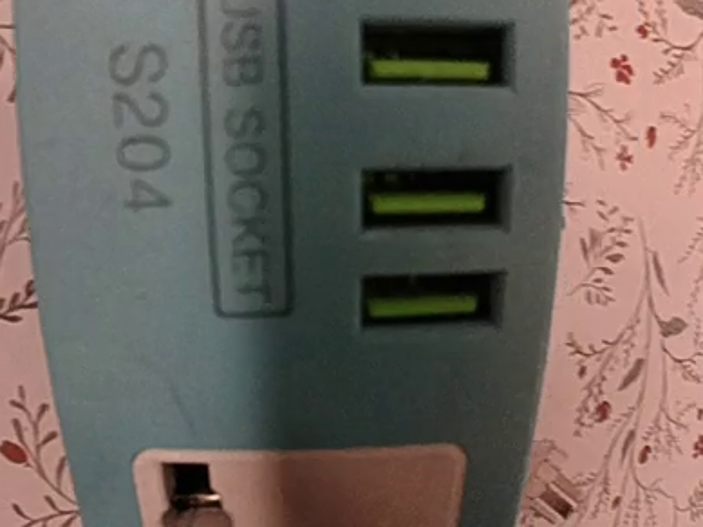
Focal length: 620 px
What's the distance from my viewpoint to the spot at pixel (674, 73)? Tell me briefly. About 0.303 m from the camera.
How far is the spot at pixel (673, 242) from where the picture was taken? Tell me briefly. 0.308 m.
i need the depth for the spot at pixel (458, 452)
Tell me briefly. I'd say 0.060 m.
